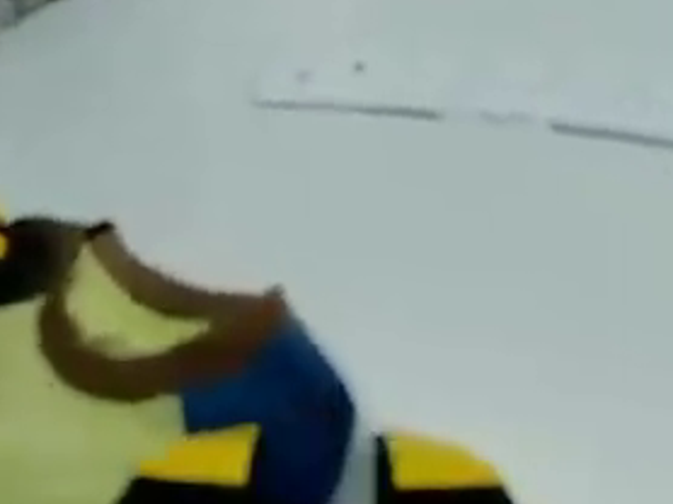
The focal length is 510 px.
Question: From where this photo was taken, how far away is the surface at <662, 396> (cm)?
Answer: Roughly 12.1 cm.

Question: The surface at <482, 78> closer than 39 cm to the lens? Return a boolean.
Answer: true

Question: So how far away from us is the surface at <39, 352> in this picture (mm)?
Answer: It's roughly 191 mm from the lens.

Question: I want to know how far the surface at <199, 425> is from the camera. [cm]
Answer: Its depth is about 14.9 cm.

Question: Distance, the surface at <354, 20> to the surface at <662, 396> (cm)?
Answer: Looks like 35.1 cm.

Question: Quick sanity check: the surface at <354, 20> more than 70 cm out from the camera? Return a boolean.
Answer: false

